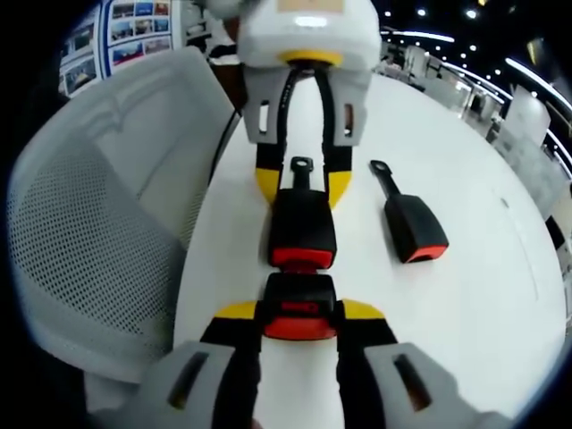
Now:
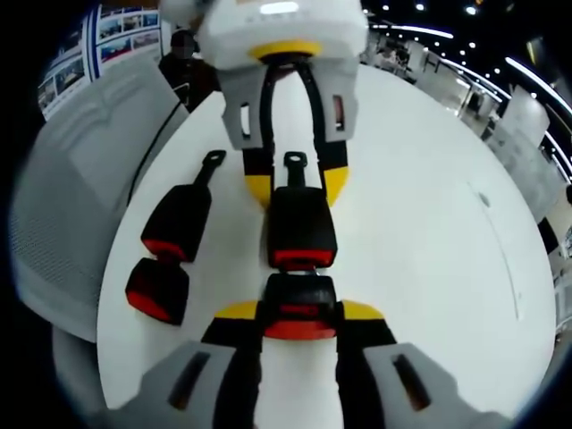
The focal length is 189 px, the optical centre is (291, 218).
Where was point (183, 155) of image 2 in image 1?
hidden
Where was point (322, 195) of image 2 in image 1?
moved
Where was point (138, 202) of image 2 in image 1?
[223, 207]
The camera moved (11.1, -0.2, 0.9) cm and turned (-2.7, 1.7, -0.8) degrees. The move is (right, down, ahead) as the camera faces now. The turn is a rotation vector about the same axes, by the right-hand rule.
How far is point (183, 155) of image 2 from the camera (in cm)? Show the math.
In image 1: hidden, so can't triangulate
Depth by eye ≈ 22.8 cm
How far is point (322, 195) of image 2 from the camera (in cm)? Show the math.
In image 1: it moved, so can't triangulate
Depth by eye ≈ 15.9 cm
